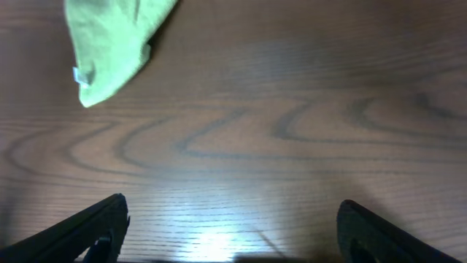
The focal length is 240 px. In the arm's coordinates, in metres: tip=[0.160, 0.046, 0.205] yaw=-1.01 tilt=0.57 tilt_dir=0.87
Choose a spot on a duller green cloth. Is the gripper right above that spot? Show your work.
Duller green cloth: at (112, 25)
Spot straight below the gripper: (263, 175)
Gap right in the image ≈ -0.227 m
Gap up in the image ≈ 0.220 m
Image right, in the arm's axes = (cos(yaw), sin(yaw)) = (cos(-1.01), sin(-1.01)) = (0.532, -0.847)
Image up, in the arm's axes = (-sin(yaw), cos(yaw)) = (0.847, 0.532)
Move = gap right × image right + gap up × image up = -0.227 × (0.532, -0.847) + 0.220 × (0.847, 0.532) = (0.066, 0.309) m
Goal = tip + move = (0.160, 0.046) + (0.066, 0.309) = (0.226, 0.355) m
Distance to move = √(0.066² + 0.309²) = 0.316 m
Lined up (within 0.02 m)? 0.316 ≥ 0.02, so no
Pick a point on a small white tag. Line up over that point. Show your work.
Small white tag: at (80, 77)
Spot straight below the gripper: (263, 175)
Gap right in the image ≈ -0.273 m
Gap up in the image ≈ 0.140 m
Image right, in the arm's axes = (cos(yaw), sin(yaw)) = (cos(-1.01), sin(-1.01)) = (0.532, -0.847)
Image up, in the arm's axes = (-sin(yaw), cos(yaw)) = (0.847, 0.532)
Move = gap right × image right + gap up × image up = -0.273 × (0.532, -0.847) + 0.140 × (0.847, 0.532) = (-0.027, 0.306) m
Goal = tip + move = (0.160, 0.046) + (-0.027, 0.306) = (0.133, 0.352) m
Distance to move = √((-0.027)² + 0.306²) = 0.307 m
Already lined up (within 0.02 m)? 0.307 ≥ 0.02, so no
